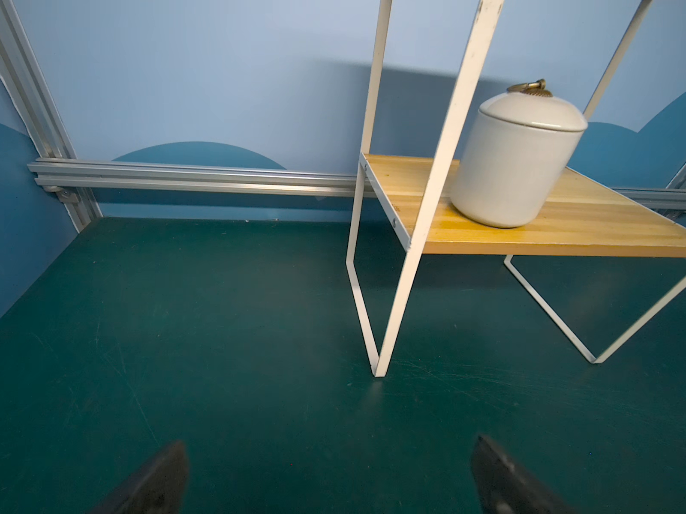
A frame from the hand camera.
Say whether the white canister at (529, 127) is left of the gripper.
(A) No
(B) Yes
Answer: (A) No
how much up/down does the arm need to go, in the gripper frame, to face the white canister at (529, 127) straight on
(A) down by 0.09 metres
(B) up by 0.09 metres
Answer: (B) up by 0.09 metres
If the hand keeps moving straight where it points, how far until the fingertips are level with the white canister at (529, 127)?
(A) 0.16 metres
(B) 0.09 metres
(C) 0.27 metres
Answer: (A) 0.16 metres
